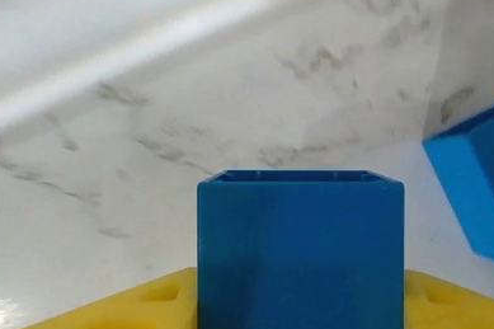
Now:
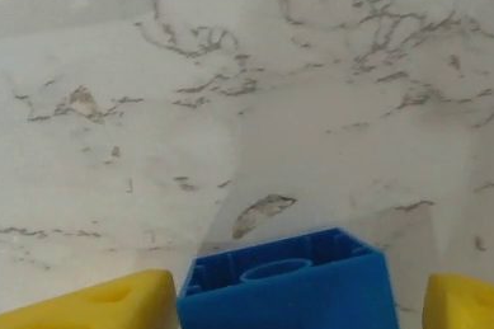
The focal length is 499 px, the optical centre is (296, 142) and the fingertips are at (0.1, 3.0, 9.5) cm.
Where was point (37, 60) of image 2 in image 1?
[290, 39]
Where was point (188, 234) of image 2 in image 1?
[412, 126]
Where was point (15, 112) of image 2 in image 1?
[287, 76]
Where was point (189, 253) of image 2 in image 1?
[417, 138]
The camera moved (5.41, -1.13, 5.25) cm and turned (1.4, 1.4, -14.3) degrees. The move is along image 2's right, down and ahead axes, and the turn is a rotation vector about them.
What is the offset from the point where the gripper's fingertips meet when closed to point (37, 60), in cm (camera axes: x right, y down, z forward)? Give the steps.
In image 1: (290, 39)
Lens distortion: small
Corrected for the turn = (290, 39) rotated by (-1.4, -1.4, 14.3) degrees = (302, 52)
Parallax in x = 302 - 37 = 265 px
Pixels from centre = 302 - 296 = 6 px
Depth = (focal length * move right - pixels from centre * move ahead) / parallax = (499 * 5.41 - 6 * 5.25) / 265 = (2699.59 - 31.5) / 265 = 2668.09 / 265 = 10.1 cm
Right of the camera = (x - centre x) * depth / focal length = (37 - 296) * 10.1 / 499 = -5.2 cm
Down from the camera = (y - centre y) * depth / focal length = (60 - 142) * 10.1 / 499 = -1.7 cm
From the fingertips = (right, down, depth) - fingertips = (-5.2, -1.7, 10.1) - (0.1, 3.0, 9.5) = (-5.3, -4.7, 0.6) cm
Between the fingers? no
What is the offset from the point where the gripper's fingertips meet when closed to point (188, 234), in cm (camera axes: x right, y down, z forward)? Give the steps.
In image 1: (412, 126)
Lens distortion: small
Corrected for the turn = (412, 126) rotated by (-1.4, -1.4, 14.3) degrees = (398, 166)
Parallax in x = 398 - 188 = 210 px
Pixels from centre = 398 - 296 = 102 px
Depth = (focal length * move right - pixels from centre * move ahead) / parallax = (499 * 5.41 - 102 * 5.25) / 210 = (2699.59 - 535.5) / 210 = 2164.09 / 210 = 10.3 cm
Right of the camera = (x - centre x) * depth / focal length = (188 - 296) * 10.3 / 499 = -2.2 cm
Down from the camera = (y - centre y) * depth / focal length = (234 - 142) * 10.3 / 499 = 1.9 cm
From the fingertips = (right, down, depth) - fingertips = (-2.2, 1.9, 10.3) - (0.1, 3.0, 9.5) = (-2.3, -1.1, 0.8) cm
Between the fingers? maybe
